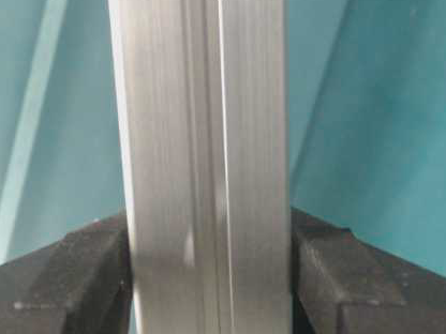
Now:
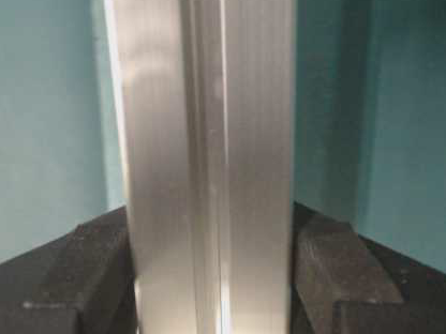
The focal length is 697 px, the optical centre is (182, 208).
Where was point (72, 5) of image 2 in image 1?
[15, 90]
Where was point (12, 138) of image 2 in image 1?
out of view
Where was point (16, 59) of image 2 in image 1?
out of view
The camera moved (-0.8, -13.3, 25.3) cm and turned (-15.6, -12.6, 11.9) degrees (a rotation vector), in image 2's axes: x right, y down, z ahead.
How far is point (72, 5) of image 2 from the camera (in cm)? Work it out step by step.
Same point in image 1: (15, 90)
Lens distortion: small
Without the rotation = (15, 90) rotated by (15.6, 12.6, -11.9) degrees = (122, -88)
Parallax in y = -88 - 5 = -93 px
Pixels from centre = -88 - 208 = -296 px
Depth = (focal length × move down - pixels from centre × move ahead) / parallax = (697 × (-13.3) - (-296) × 25.3) / (-93) = (-9270.1 - (-7488.8)) / (-93) = -1781.3 / (-93) = 19.2 cm
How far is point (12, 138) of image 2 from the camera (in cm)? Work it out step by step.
Same point in image 1: out of view, so can't triangulate
Depth by eye ≈ 21.1 cm
